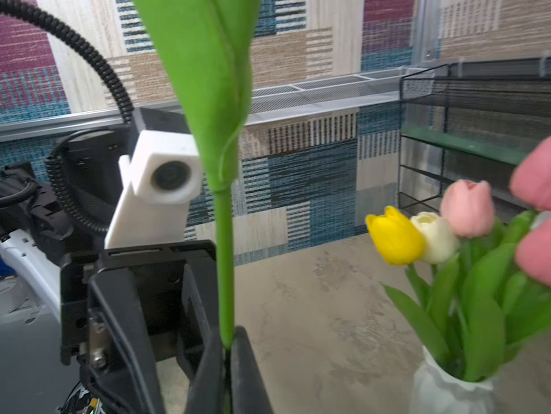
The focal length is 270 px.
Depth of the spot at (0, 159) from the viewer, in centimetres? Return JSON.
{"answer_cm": 48.1}

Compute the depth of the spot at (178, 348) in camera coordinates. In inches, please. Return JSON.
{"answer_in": 6.3}

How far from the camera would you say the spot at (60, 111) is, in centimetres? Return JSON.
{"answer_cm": 49.9}

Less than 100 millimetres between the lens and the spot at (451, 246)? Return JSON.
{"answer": false}

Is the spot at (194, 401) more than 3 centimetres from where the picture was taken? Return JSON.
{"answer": true}

